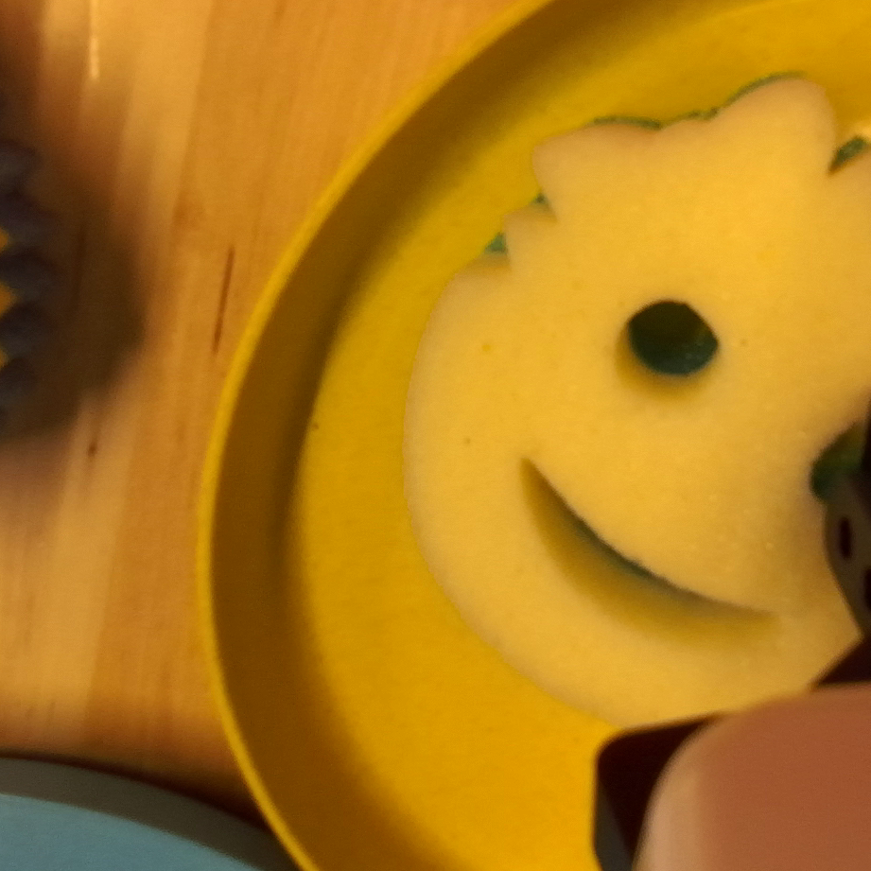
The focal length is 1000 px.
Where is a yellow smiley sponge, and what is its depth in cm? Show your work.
Location: (730, 283)
Edges: (516, 669), (858, 141)
Size in the image = sqrt((858 - 516)**2 + (669 - 141)**2) = 629 px
Real size ~ 10.0 cm
Depth = focal length * real size / size in the image = 1000 * 10.0 / 629 = 15.9 cm
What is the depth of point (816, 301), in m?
0.147
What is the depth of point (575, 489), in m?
0.162
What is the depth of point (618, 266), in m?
0.151
